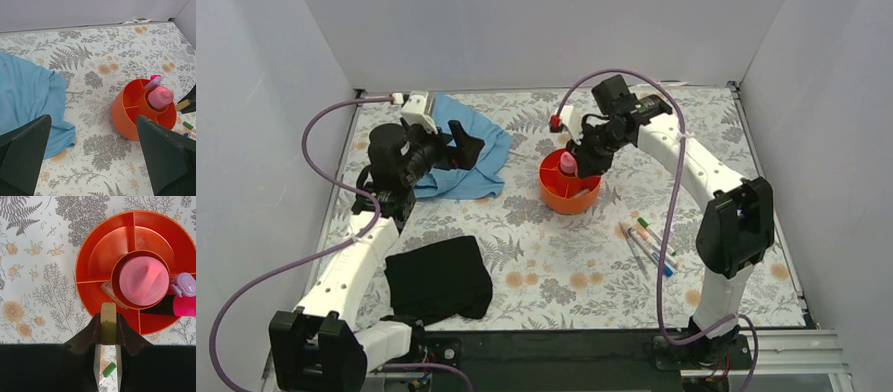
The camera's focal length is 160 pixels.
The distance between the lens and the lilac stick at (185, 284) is 135 mm.
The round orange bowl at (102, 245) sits 250 mm from the camera.
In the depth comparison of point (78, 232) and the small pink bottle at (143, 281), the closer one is the small pink bottle at (143, 281).
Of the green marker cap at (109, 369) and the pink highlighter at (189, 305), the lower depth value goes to the pink highlighter.
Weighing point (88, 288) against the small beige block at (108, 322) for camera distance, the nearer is the small beige block at (108, 322).
